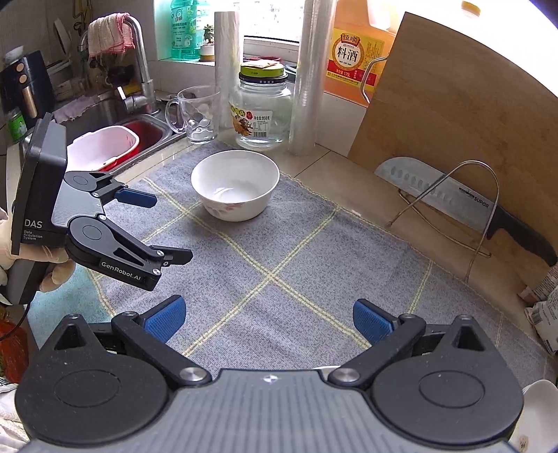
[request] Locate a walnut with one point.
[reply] not in view
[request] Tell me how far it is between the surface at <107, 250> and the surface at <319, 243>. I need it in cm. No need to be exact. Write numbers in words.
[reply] twenty-three centimetres
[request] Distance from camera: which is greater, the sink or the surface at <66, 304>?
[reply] the sink
